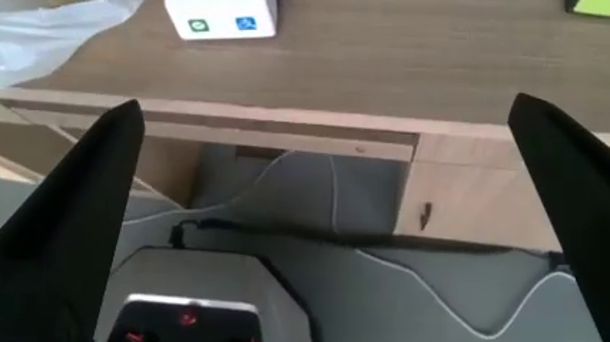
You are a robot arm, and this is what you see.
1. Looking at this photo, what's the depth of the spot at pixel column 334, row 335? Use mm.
1099 mm, roughly.
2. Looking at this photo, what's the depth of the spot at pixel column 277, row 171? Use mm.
1119 mm, roughly.
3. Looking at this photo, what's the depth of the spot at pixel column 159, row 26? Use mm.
447 mm, roughly.
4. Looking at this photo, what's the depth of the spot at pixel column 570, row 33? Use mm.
406 mm, roughly.
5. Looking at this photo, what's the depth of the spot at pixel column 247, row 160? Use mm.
1139 mm, roughly.
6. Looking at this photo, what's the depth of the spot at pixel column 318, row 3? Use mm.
440 mm, roughly.
